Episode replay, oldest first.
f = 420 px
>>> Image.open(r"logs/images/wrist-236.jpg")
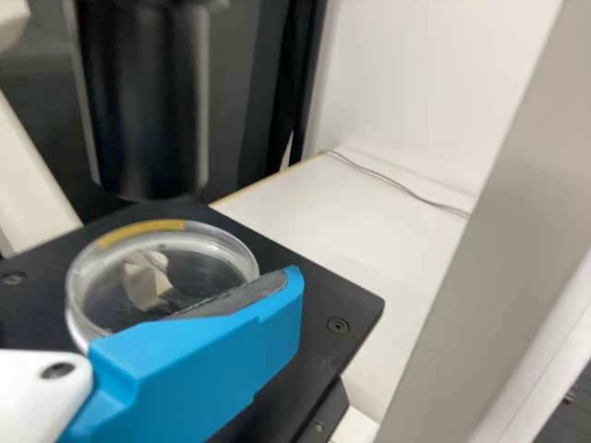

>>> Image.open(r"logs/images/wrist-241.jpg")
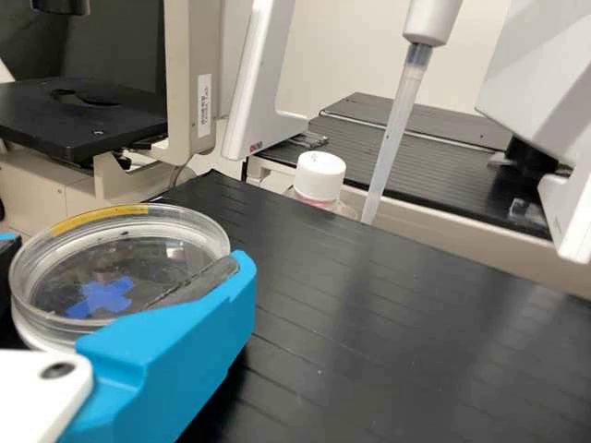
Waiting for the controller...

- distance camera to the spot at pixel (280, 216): 275 millimeters
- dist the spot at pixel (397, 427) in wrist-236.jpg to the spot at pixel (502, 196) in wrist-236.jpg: 107 millimeters
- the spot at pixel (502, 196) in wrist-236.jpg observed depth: 113 millimeters
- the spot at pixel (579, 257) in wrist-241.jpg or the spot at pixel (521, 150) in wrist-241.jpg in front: the spot at pixel (579, 257) in wrist-241.jpg
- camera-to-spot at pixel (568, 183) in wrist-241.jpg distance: 309 millimeters
